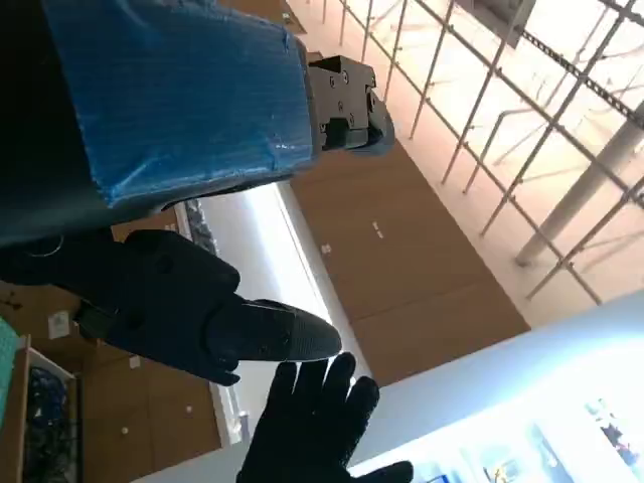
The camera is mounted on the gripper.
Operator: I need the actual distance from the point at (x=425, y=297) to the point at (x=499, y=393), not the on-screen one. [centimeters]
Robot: 100
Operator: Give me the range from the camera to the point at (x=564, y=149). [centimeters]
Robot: 272
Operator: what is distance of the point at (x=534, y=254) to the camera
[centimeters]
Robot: 259
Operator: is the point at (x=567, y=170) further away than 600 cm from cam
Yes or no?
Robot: no
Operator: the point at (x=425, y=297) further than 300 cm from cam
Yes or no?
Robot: no
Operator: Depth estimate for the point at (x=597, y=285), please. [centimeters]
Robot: 243
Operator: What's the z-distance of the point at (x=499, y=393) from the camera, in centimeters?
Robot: 99
